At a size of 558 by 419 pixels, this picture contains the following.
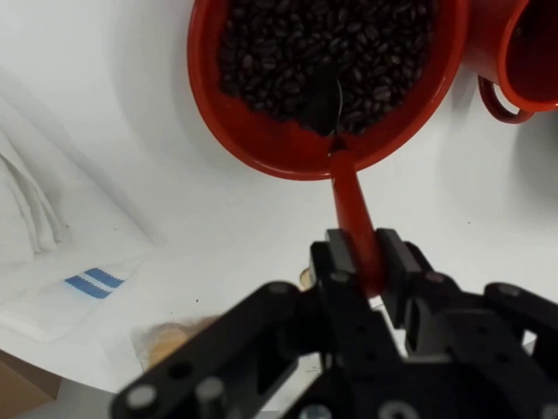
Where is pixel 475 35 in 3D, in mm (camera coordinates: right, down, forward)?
(116, -103, 253)

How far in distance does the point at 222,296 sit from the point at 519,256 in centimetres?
32.9

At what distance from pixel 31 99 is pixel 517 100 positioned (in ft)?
0.98

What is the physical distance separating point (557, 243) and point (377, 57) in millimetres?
349

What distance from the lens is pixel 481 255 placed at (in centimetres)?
45.9

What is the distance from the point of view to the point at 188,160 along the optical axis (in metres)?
0.32

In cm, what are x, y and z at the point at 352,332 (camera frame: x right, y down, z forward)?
(1.7, 2.8, 9.7)

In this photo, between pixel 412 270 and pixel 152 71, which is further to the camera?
pixel 152 71

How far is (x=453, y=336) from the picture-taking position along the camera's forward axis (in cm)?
9.6

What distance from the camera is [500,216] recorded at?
0.43 meters

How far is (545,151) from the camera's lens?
0.39 m

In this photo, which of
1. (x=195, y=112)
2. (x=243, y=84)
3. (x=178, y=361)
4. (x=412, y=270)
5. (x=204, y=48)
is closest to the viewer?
(x=178, y=361)

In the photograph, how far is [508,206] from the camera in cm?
42.1

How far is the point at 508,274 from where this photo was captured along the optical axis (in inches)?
19.32

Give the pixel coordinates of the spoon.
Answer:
[350,187]

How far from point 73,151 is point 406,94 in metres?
0.23

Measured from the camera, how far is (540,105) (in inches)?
10.07

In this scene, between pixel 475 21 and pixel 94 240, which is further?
pixel 94 240

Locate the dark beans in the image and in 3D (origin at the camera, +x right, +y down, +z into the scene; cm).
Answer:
(269, 58), at (-0.6, -9.4, 26.5)
